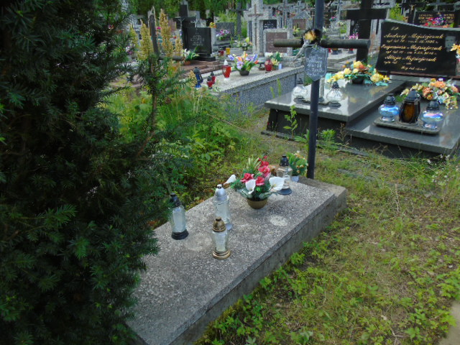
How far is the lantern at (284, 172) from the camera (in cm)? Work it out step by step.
Edges: (284, 154), (284, 195)
Actual span ≈ 29.4 cm
Span in pixels = 195 - 154 = 41 px
Focal length ≈ 330 px
Depth = focal length × actual span / span in pixels = 330 × 29.4 / 41 = 236.6 cm
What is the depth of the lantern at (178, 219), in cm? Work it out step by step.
Edges: (174, 193), (180, 239)
Actual span ≈ 28.4 cm
Span in pixels = √((180 - 174)² + (239 - 193)²) = 46 px
Depth = focal length × actual span / span in pixels = 330 × 28.4 / 46 = 203.7 cm
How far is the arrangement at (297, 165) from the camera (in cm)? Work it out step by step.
Edges: (297, 151), (297, 176)
Actual span ≈ 19.2 cm
Span in pixels = 176 - 151 = 25 px
Depth = focal length × actual span / span in pixels = 330 × 19.2 / 25 = 253.4 cm
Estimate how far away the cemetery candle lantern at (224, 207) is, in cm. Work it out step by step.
Edges: (222, 184), (227, 230)
Actual span ≈ 27.4 cm
Span in pixels = √((227 - 222)² + (230 - 184)²) = 46 px
Depth = focal length × actual span / span in pixels = 330 × 27.4 / 46 = 196.6 cm
